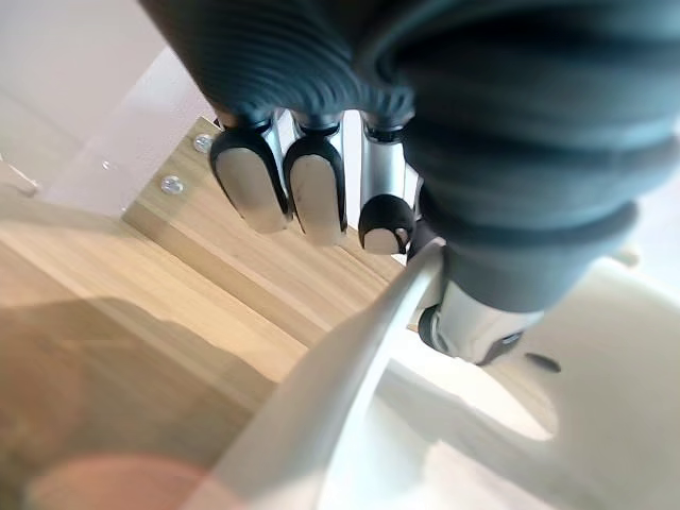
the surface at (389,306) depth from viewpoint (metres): 0.07
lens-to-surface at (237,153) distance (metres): 0.08
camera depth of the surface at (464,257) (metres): 0.06
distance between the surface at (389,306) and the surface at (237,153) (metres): 0.05
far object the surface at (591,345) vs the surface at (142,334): surface at (591,345)
